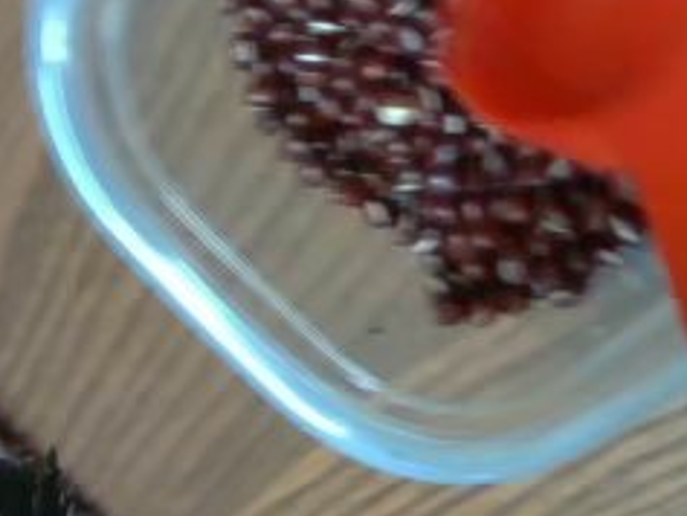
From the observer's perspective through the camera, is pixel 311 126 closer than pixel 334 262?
Yes

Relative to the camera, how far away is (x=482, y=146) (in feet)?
0.574

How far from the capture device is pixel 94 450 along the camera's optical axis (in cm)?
33.0

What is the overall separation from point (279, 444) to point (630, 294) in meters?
0.151

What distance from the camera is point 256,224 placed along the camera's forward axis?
255 mm

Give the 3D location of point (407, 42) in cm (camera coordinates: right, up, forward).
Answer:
(1.2, 4.0, 17.4)

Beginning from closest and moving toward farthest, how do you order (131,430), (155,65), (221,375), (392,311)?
(155,65)
(392,311)
(221,375)
(131,430)

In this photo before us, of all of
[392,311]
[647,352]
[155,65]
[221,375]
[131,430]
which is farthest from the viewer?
[131,430]

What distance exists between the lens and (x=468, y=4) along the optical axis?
149 millimetres

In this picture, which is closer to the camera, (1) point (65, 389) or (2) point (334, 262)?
(2) point (334, 262)

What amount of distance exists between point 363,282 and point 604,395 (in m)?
0.114

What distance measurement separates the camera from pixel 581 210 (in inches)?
6.55

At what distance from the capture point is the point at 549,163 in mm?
168

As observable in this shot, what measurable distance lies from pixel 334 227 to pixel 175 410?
93mm

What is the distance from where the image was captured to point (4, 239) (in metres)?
0.306

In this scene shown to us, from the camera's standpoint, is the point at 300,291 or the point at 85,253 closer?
the point at 300,291

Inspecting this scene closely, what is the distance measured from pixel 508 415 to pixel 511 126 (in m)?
0.048

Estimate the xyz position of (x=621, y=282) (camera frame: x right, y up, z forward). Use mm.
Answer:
(50, -5, 163)

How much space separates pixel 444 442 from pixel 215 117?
12.0 cm

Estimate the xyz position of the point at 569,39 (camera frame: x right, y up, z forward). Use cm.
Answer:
(3.5, 3.4, 14.1)

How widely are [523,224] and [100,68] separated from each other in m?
0.078

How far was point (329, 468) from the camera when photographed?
28.1 cm

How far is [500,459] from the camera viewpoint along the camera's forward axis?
0.151 metres
